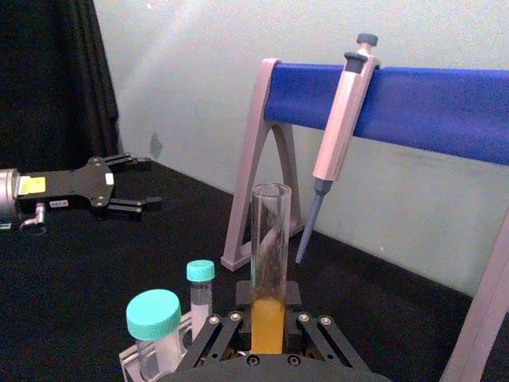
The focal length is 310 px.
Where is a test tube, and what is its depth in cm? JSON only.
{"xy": [276, 204], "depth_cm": 12.1}
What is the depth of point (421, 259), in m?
0.429
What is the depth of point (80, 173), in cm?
37.5
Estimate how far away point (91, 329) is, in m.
0.333
